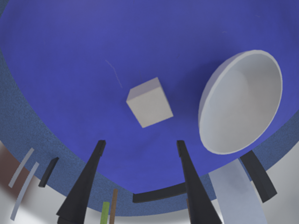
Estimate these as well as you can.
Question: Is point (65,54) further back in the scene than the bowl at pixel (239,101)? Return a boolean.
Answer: false

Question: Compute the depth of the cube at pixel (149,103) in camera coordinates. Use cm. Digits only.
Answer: 9.6

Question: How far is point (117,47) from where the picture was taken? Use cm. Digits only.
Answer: 9.8

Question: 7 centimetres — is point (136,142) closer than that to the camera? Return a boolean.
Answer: false

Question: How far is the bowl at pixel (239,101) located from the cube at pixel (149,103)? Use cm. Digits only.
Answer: 12.3

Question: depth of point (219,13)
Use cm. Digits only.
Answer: 7.7

